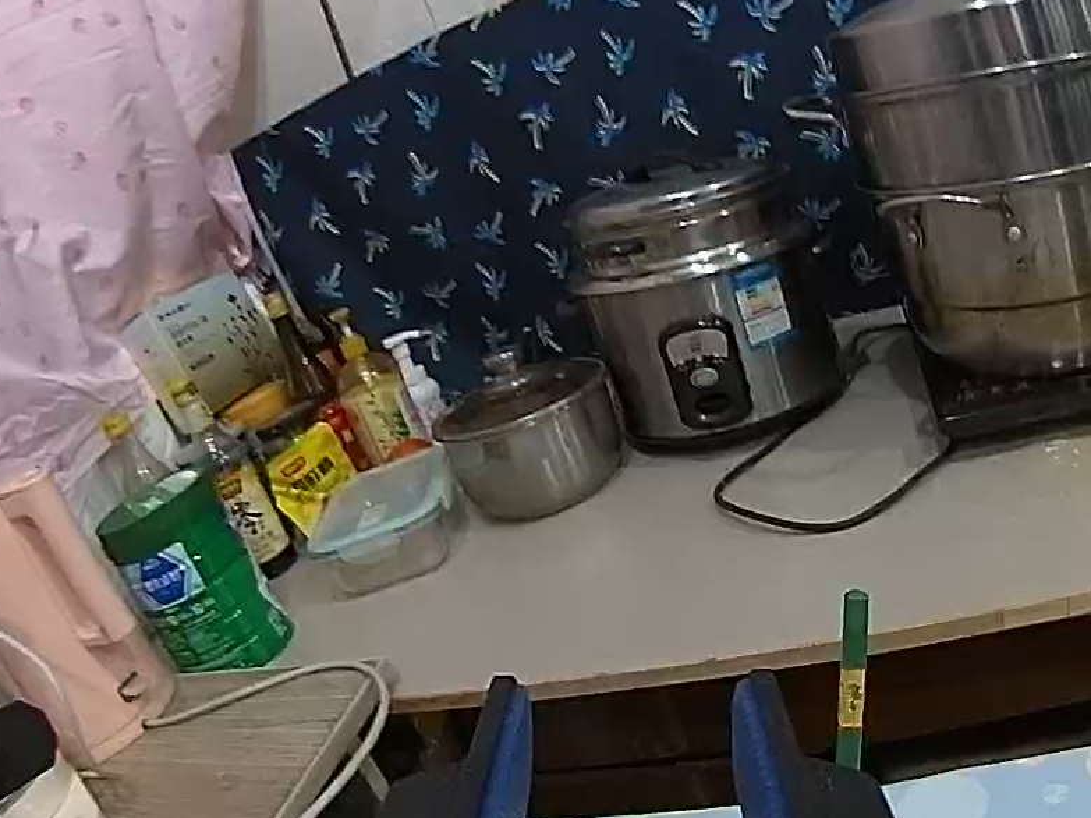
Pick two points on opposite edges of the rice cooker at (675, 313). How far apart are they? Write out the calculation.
True span ≈ 22.7 cm
Edges: (599, 345), (812, 256)
Span in pixels = √((812 − 599)² + (345 − 256)²) = 231 px
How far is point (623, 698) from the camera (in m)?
0.756
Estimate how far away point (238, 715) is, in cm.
62.9
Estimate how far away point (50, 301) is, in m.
0.812
